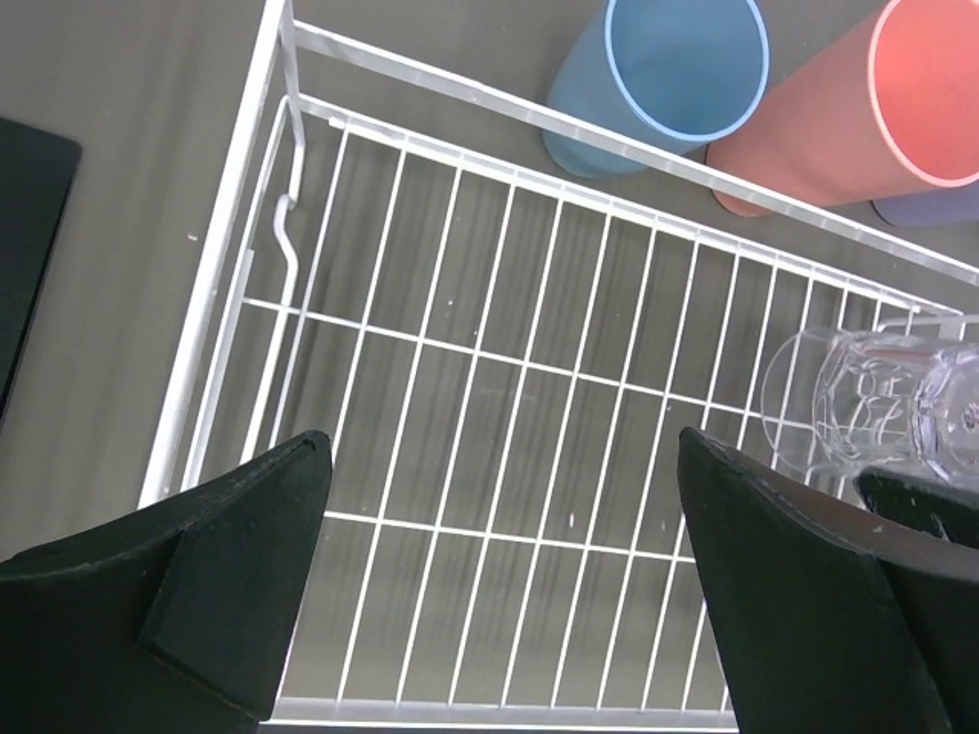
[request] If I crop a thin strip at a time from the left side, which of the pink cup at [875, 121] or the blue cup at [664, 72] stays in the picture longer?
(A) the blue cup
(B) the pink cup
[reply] (B)
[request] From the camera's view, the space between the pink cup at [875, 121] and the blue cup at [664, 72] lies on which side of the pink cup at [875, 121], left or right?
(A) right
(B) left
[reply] (B)
